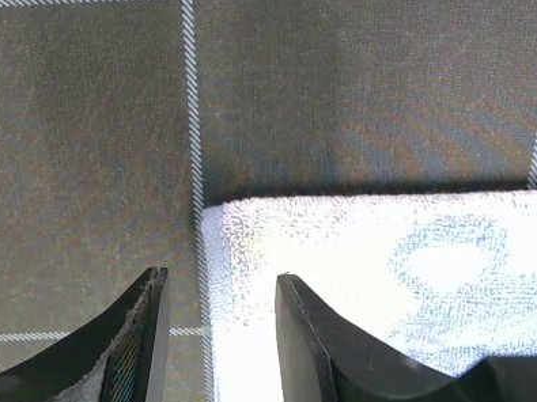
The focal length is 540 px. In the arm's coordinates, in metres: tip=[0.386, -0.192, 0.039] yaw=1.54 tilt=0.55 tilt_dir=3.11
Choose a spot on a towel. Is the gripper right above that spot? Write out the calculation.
Towel: at (464, 277)
Where the gripper would land: (222, 253)
Gap right in the picture: about 0.078 m
Gap up in the picture: about -0.008 m
Picture right, in the arm's axes = (cos(yaw), sin(yaw)) = (cos(1.54), sin(1.54)) = (0.031, 1.000)
Picture up, in the arm's axes = (-sin(yaw), cos(yaw)) = (-1.000, 0.031)
Move = gap right * picture right + gap up * picture up = 0.078 * (0.031, 1.000) + (-0.008) * (-1.000, 0.031) = (0.010, 0.078) m
New position = tip + move = (0.386, -0.192) + (0.010, 0.078) = (0.396, -0.114) m
Length of the move = sqrt(0.010^2 + 0.078^2) = 0.079 m
Lined up (within 0.02 m)? 0.079 >= 0.02, so no
